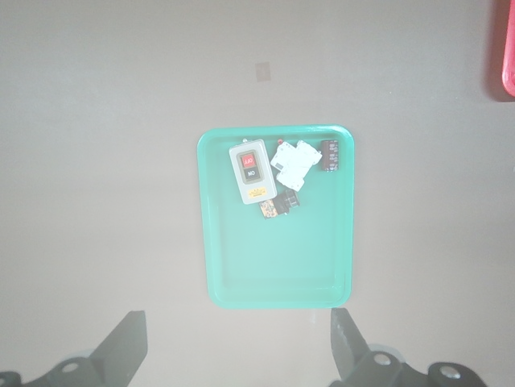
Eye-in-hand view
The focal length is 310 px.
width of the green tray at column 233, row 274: 26.4 centimeters
